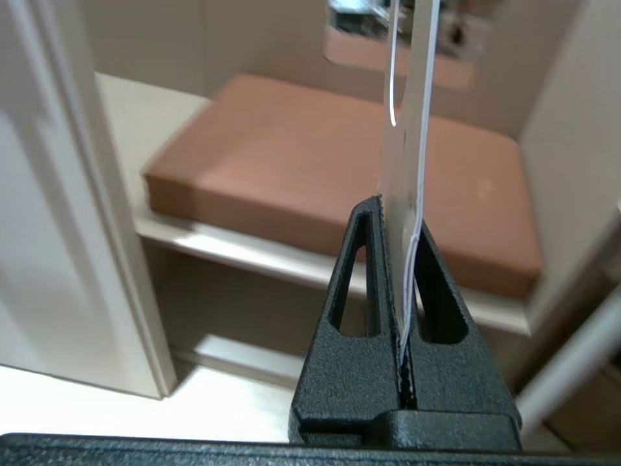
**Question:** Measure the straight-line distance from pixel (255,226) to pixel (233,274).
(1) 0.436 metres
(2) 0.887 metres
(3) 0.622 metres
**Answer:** (1)

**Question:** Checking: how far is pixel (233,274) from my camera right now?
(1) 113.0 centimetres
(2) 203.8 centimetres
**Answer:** (1)

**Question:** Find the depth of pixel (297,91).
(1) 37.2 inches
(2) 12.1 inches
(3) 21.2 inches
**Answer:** (1)

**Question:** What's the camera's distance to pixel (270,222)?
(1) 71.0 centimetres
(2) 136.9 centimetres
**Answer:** (1)

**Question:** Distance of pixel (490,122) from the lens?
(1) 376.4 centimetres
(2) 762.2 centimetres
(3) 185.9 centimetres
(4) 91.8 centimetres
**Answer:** (4)

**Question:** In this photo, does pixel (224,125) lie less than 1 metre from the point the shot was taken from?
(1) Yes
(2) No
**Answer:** (1)

